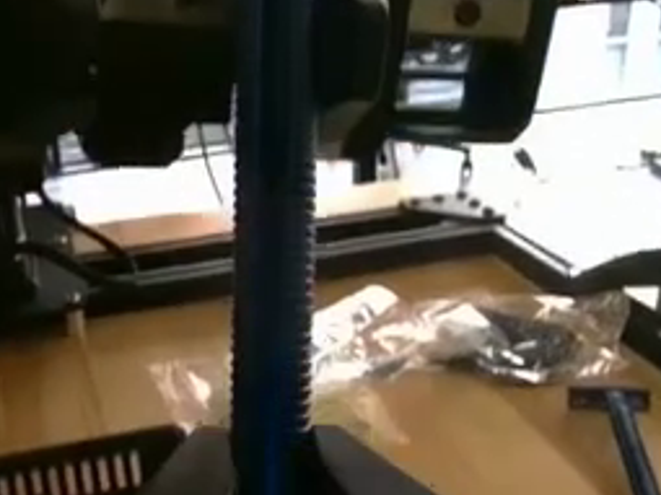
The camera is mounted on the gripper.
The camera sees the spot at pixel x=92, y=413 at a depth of 45 centimeters.
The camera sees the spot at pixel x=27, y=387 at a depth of 47 centimeters.
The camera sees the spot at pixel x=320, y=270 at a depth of 60 centimeters.
